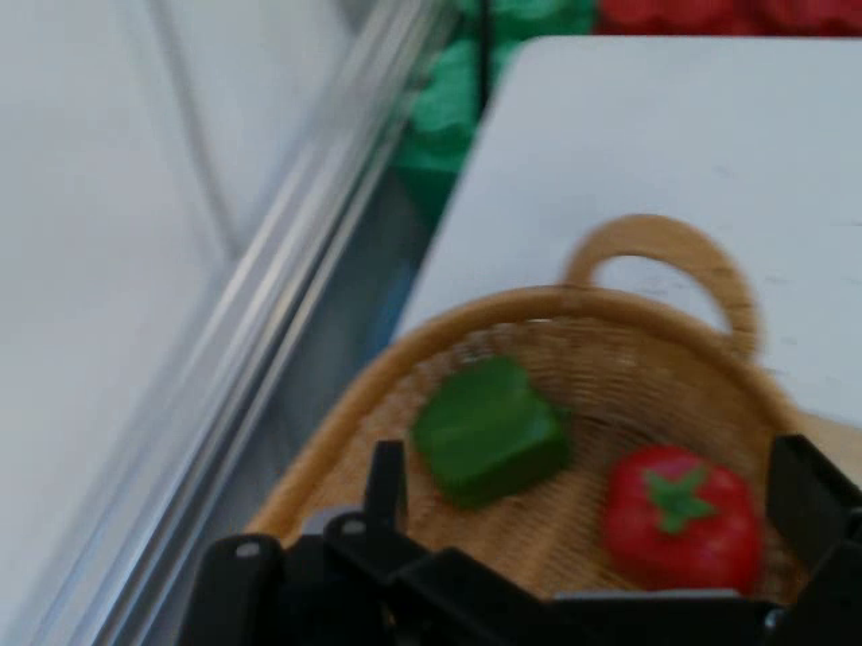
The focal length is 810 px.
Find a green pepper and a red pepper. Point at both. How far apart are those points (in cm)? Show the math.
Green pepper: pixel (488, 431), depth ≈ 41.8 cm
Red pepper: pixel (680, 517), depth ≈ 38.1 cm
Difference across the image ≈ 9.4 cm
Depth difference = 41.8 − 38.1 = 3.7 cm
Straight-line distance = √(difference across the image² + depth difference²) = √(9.4² + 3.7²) = 10.1 cm
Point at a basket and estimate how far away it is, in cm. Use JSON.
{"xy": [647, 343], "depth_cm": 43.4}
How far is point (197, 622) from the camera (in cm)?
10.5
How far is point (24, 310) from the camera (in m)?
0.50
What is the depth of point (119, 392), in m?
0.58
